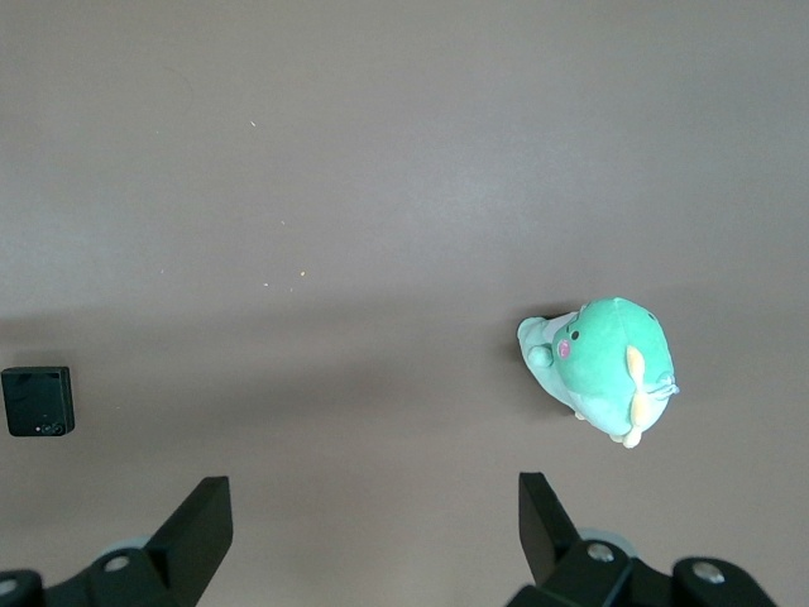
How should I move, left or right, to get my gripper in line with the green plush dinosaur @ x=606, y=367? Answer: Right
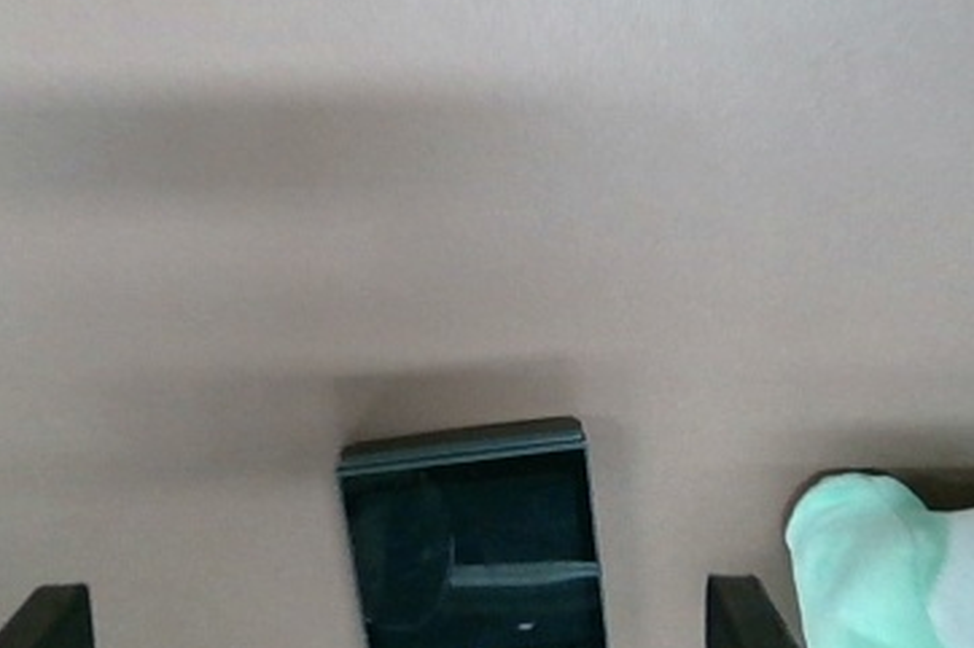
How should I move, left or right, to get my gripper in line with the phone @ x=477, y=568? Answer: Right
